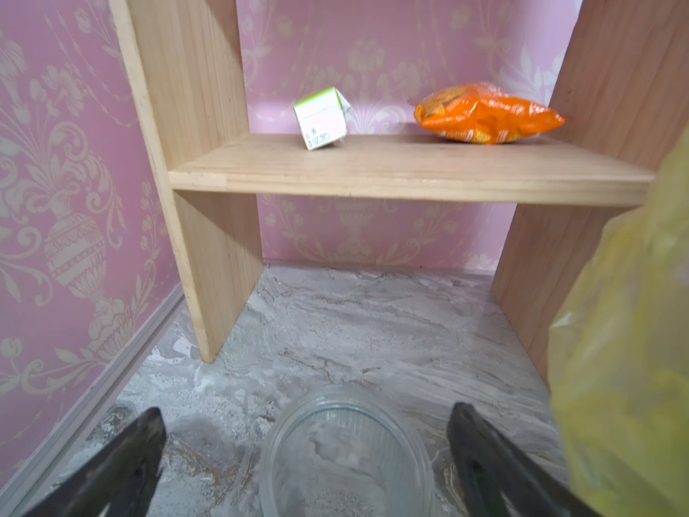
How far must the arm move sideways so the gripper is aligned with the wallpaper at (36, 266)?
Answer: About 11.4 inches to the left, I think.
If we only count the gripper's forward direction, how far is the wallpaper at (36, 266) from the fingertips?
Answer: Roughly 8.2 inches.
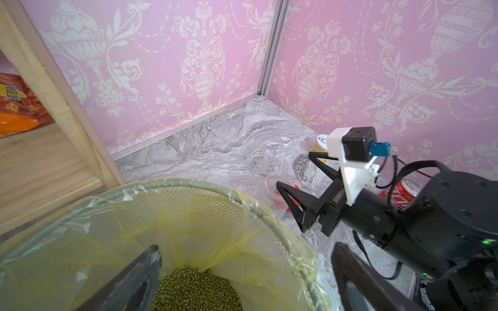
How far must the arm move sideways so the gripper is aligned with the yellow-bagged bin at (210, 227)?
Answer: About 1.7 inches to the left, I think.
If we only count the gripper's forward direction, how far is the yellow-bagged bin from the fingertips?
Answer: Roughly 3.3 inches.
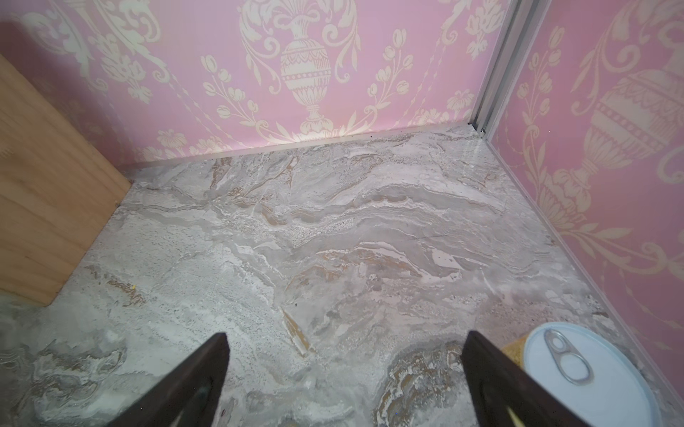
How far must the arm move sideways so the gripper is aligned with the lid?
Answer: About 6.9 inches to the right, I think.
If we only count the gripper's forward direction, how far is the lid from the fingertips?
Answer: Roughly 1.1 inches.
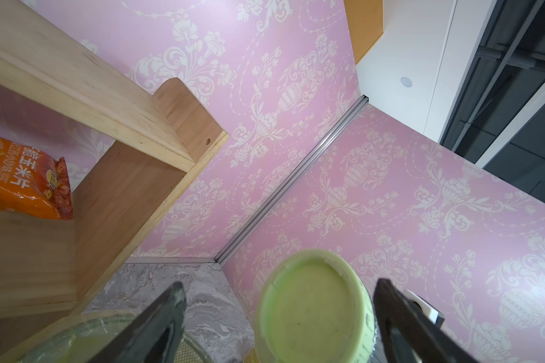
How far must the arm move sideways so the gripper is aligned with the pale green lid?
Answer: About 0.8 inches to the right, I think.
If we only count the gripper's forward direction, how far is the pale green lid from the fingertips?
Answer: Roughly 0.8 inches.
